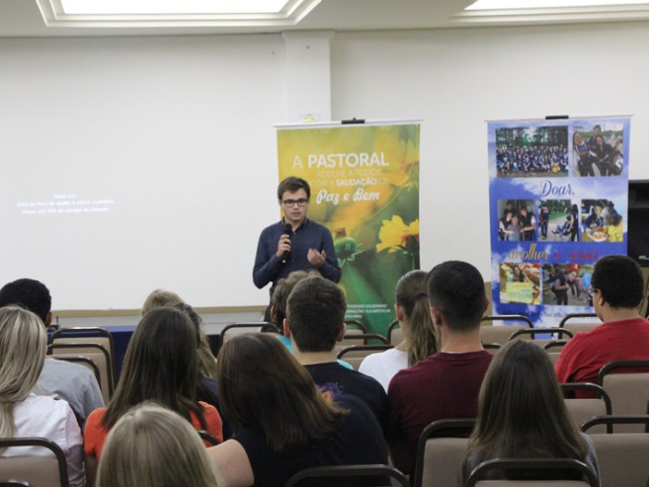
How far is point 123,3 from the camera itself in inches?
346

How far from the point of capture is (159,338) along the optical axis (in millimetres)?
2936

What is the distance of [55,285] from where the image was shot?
29.1ft

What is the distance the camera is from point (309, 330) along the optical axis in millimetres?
3103

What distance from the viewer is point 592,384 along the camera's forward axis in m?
3.39

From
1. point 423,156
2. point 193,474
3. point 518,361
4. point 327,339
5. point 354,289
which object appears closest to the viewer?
point 193,474

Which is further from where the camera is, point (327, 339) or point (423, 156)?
point (423, 156)

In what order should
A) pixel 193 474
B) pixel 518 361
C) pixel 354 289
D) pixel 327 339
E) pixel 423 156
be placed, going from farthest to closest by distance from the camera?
pixel 423 156, pixel 354 289, pixel 327 339, pixel 518 361, pixel 193 474

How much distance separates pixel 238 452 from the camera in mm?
2444

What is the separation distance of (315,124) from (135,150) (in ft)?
6.79

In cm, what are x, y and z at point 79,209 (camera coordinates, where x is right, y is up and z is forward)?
(-236, 32, 889)

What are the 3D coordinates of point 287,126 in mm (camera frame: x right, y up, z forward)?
(-309, 984, 7792)

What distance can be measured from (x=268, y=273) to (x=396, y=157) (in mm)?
1892

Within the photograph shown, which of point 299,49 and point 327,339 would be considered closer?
point 327,339

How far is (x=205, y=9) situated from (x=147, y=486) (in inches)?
308

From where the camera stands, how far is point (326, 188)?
780cm

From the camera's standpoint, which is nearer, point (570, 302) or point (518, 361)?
point (518, 361)

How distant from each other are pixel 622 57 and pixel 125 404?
760cm

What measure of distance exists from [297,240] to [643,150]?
434cm

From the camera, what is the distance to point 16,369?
10.4 feet

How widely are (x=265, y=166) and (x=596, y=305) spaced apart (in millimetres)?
5193

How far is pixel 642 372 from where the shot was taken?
4.00 m

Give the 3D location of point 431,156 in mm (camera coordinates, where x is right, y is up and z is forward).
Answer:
(1066, 868, 9223)
